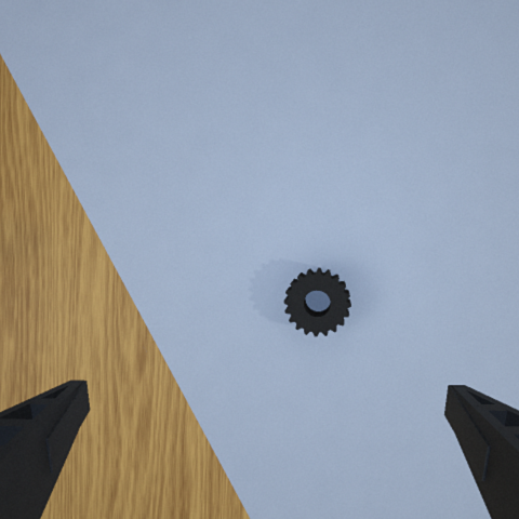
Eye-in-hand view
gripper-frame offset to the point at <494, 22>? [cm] right by 10.6 centimeters, up by 10.8 centimeters, forward by 14.8 centimeters
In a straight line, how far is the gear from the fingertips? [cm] 11.5 centimeters
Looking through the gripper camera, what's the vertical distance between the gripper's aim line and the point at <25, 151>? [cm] up by 4.6 centimeters
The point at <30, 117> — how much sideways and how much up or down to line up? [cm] left by 13.1 centimeters, up by 6.4 centimeters
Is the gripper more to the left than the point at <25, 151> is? no
